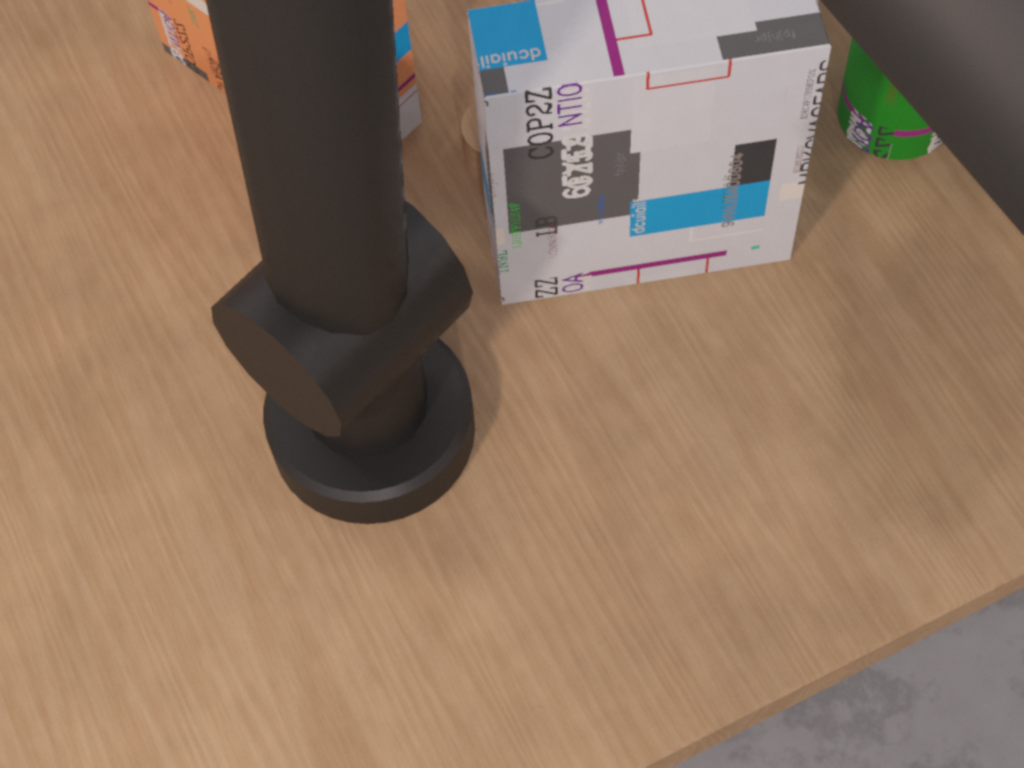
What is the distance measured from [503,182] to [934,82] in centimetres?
50.7

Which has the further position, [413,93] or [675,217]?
[413,93]

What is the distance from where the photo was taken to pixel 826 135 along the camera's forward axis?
98.1 cm

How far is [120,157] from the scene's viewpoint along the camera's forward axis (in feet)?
3.258

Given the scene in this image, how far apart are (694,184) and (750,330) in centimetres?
10.0

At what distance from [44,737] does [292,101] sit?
1.294ft

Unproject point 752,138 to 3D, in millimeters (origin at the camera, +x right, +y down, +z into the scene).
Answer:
(118, -120, 835)

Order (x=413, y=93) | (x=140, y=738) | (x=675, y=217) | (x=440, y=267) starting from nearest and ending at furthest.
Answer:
(x=440, y=267) < (x=140, y=738) < (x=675, y=217) < (x=413, y=93)

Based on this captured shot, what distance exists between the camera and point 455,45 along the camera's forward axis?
3.356ft

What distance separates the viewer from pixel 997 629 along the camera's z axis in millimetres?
1583

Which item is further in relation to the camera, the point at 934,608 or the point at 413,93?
the point at 413,93

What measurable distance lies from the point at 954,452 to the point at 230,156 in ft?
1.447

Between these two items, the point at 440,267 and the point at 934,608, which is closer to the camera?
the point at 440,267

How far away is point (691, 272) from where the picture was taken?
93.6cm

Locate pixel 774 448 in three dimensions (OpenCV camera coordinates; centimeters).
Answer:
(13.7, 3.4, 88.7)

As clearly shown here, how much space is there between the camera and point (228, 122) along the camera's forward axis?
3.288 feet

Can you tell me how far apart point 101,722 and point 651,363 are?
0.337m

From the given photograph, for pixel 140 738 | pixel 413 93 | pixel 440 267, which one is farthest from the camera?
pixel 413 93

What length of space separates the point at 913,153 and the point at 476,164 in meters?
0.246

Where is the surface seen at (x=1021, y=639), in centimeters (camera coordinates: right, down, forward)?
(47.2, 23.7, 157.7)

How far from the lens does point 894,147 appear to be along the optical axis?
953mm

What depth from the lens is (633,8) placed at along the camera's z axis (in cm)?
79.6

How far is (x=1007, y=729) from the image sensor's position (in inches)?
60.54
